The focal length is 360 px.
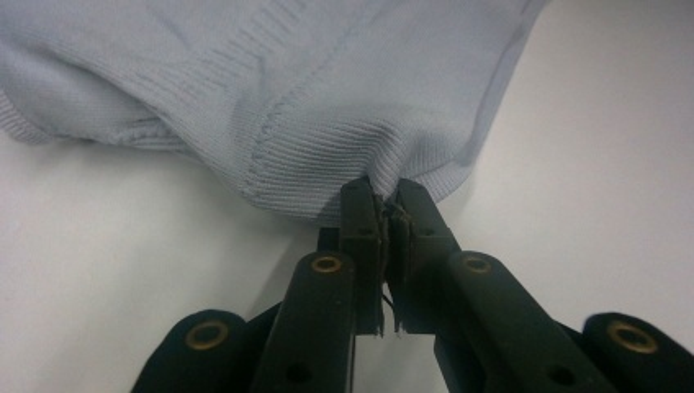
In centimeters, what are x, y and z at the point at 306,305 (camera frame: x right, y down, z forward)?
(-0.7, 1.9, 6.2)

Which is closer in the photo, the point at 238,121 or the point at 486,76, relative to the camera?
the point at 238,121

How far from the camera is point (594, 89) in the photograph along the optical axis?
5.63 inches

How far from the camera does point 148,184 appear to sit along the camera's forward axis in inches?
5.10

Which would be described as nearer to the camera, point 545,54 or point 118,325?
point 118,325

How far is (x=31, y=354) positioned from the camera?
112 millimetres

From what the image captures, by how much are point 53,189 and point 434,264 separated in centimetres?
13.8

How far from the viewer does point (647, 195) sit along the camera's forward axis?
129 mm

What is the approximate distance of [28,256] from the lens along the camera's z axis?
0.397ft

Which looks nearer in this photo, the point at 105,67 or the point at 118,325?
the point at 105,67

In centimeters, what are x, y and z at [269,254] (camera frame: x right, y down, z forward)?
(-2.7, 2.0, 12.2)

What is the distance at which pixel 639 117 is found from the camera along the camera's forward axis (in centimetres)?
13.9

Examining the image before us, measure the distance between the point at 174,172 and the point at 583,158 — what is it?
0.15 m

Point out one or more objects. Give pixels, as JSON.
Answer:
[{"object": "pale blue knitted garment", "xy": [270, 90]}]

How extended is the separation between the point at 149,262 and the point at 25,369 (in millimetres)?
47

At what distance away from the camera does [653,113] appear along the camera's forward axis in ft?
0.46

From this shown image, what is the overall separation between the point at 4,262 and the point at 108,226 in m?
0.04

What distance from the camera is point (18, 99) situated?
8.8 cm
